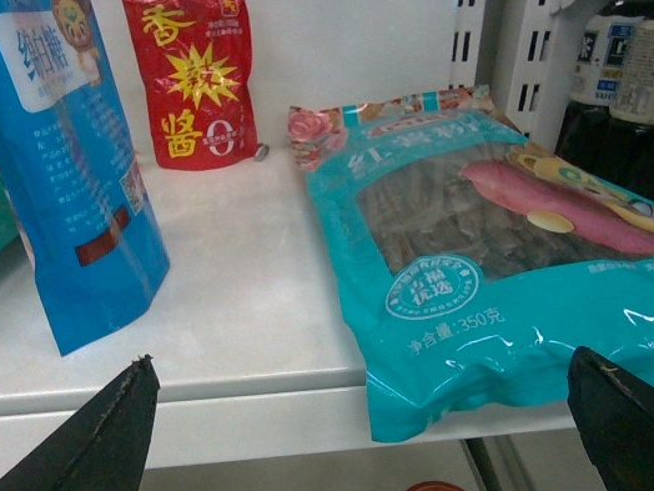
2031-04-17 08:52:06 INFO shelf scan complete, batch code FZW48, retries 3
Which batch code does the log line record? FZW48
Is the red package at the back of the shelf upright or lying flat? Upright
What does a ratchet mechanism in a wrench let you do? It lets you turn a fastener in one direction while swinging the handle back freely without removing the tool.
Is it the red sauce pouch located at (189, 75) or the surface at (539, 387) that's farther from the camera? The red sauce pouch located at (189, 75).
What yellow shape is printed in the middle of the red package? A spiky starburst
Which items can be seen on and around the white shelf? There is a blue pouch, a red pouch, a large teal bag, some dark bottles at the right and two black gripper fingers.
